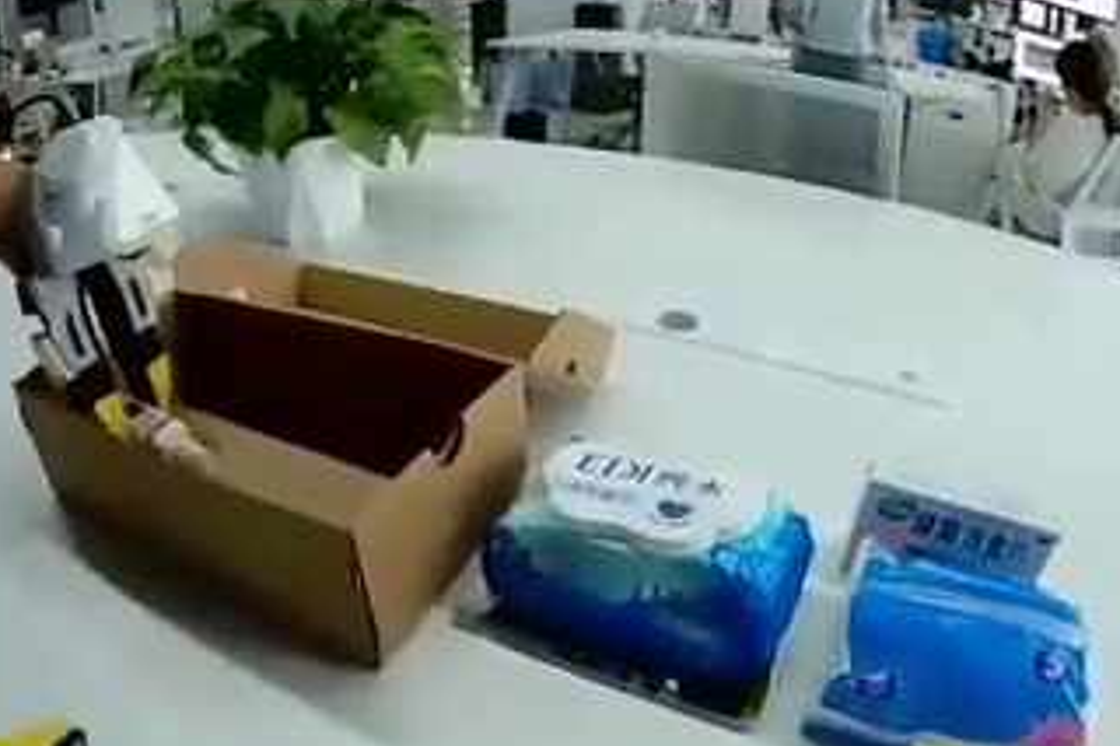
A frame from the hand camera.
Q: Ignore everything else; how wide is the soft blue-and-white pack at (x=656, y=569)? (in m) A rough figure will do.
A: Around 0.10m.
Q: Estimate how far from the lens the potted plant at (x=299, y=89) is. (in m) A rough figure will do.
A: Around 0.71m.
Q: What's the distance between the box at (x=355, y=404) and the potted plant at (x=299, y=89)? (in m) A rough figure will do.
A: Around 0.43m.
